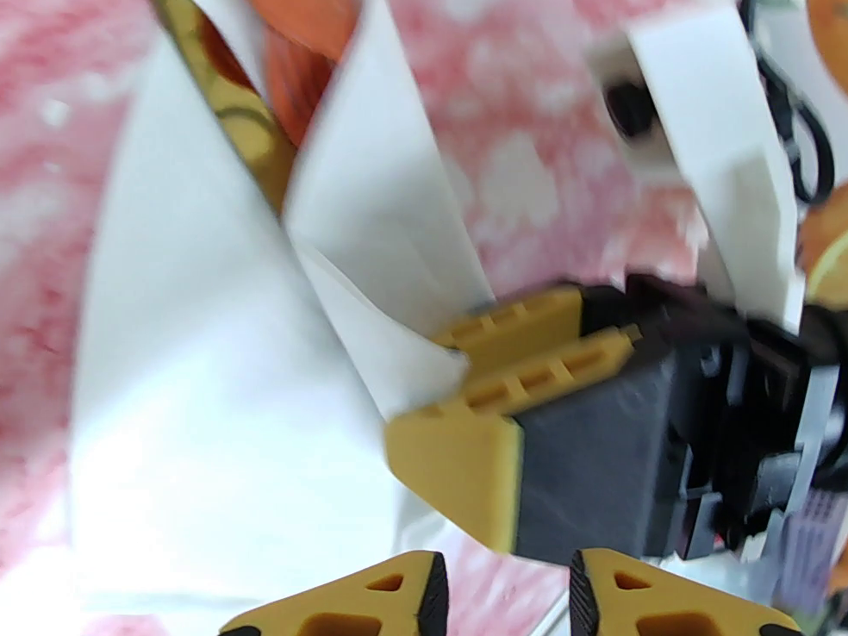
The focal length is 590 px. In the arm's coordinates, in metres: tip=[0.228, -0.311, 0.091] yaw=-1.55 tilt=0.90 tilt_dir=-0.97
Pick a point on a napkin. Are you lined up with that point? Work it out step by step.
Napkin: at (240, 379)
Spot straight below the gripper: (256, 443)
Error right in the picture ≈ -0.004 m
Error up in the picture ≈ 0.019 m
Picture right, in the arm's axes = (cos(yaw), sin(yaw)) = (cos(-1.55), sin(-1.55)) = (0.021, -1.000)
Picture up, in the arm's axes = (-sin(yaw), cos(yaw)) = (1.000, 0.021)
Move = error right × picture right + error up × picture up = -0.004 × (0.021, -1.000) + 0.019 × (1.000, 0.021) = (0.019, 0.004) m
Target = tip + move = (0.228, -0.311) + (0.019, 0.004) = (0.247, -0.307) m
Distance to move = √(0.019² + 0.004²) = 0.019 m
Lined up (within 0.02 m)? 0.019 < 0.02, so yes
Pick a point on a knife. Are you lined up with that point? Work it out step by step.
Knife: at (258, 140)
Spot straight below the gripper: (256, 443)
Error right in the picture ≈ 0.001 m
Error up in the picture ≈ 0.084 m
Picture right, in the arm's axes = (cos(yaw), sin(yaw)) = (cos(-1.55), sin(-1.55)) = (0.021, -1.000)
Picture up, in the arm's axes = (-sin(yaw), cos(yaw)) = (1.000, 0.021)
Move = error right × picture right + error up × picture up = 0.001 × (0.021, -1.000) + 0.084 × (1.000, 0.021) = (0.084, 0.001) m
Target = tip + move = (0.228, -0.311) + (0.084, 0.001) = (0.312, -0.310) m
Distance to move = √(0.084² + 0.001²) = 0.084 m
Lined up (within 0.02 m)? 0.084 ≥ 0.02, so no
